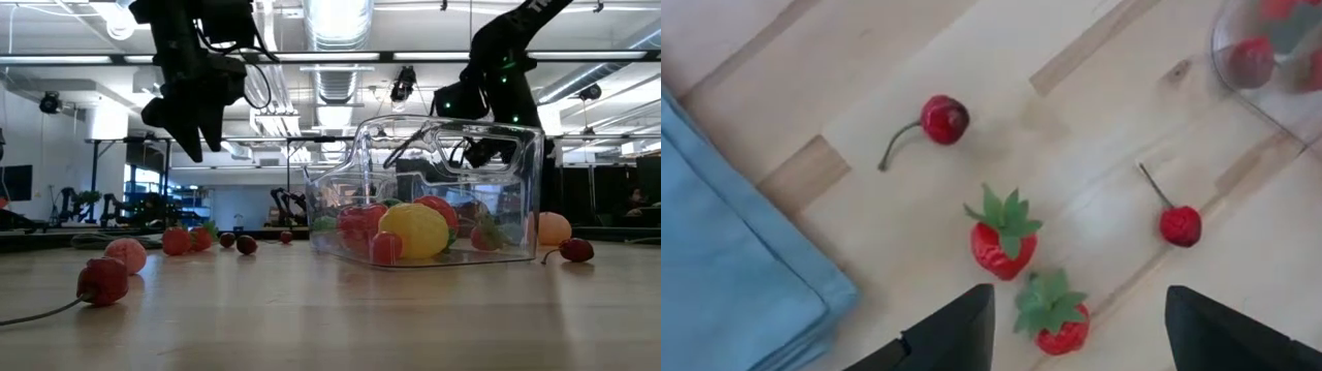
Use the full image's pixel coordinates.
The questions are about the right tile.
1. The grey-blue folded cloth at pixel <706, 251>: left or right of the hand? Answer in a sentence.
Aligning the TCP with the grey-blue folded cloth at pixel <706, 251> requires a shift to the left.
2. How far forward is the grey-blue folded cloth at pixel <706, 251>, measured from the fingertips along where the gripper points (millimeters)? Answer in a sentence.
In the pointing direction, the distance still to close between the jaws and the grey-blue folded cloth at pixel <706, 251> is 81 millimeters.
